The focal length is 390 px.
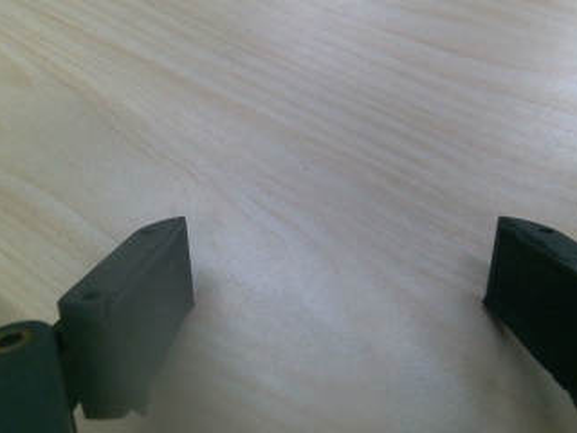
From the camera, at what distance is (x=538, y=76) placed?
0.452 ft

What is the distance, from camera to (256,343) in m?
0.097

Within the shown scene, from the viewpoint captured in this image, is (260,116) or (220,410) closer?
(220,410)

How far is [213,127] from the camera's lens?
0.433ft

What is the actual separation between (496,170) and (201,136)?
0.095 metres

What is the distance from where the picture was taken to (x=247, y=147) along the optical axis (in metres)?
0.127

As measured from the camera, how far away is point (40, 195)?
0.398 feet

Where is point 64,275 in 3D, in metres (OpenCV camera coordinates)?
(-0.061, 0.016, 0.108)

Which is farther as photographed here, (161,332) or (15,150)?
(15,150)

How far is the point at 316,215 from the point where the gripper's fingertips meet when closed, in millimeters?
9

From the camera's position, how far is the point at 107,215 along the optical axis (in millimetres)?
117

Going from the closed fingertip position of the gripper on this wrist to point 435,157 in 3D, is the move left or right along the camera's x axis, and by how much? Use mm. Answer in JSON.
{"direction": "right", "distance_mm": 33}

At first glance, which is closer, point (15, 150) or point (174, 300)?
point (174, 300)

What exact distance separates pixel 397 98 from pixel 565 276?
8.7cm

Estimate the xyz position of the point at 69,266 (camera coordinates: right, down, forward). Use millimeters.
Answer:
(-60, 14, 110)

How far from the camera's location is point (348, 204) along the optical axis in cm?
11.5

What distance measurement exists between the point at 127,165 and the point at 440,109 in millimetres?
105

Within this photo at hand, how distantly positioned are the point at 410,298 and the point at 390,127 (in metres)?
0.058

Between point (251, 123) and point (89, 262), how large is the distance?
0.065 m

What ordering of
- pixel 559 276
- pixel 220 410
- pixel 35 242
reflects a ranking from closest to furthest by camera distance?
pixel 559 276 < pixel 220 410 < pixel 35 242

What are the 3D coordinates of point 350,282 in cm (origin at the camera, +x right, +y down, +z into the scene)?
(1.7, 1.8, 10.4)

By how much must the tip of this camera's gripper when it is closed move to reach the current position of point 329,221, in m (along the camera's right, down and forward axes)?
(-0.002, -0.005, 0.001)

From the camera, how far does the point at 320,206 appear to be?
0.379 feet

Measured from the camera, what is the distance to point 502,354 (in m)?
0.093

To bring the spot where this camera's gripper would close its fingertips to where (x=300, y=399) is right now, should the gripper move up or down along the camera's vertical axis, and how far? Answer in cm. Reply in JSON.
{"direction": "down", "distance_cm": 3.6}

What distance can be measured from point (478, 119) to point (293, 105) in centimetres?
6.3

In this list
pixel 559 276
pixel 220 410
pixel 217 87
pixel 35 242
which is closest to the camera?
pixel 559 276
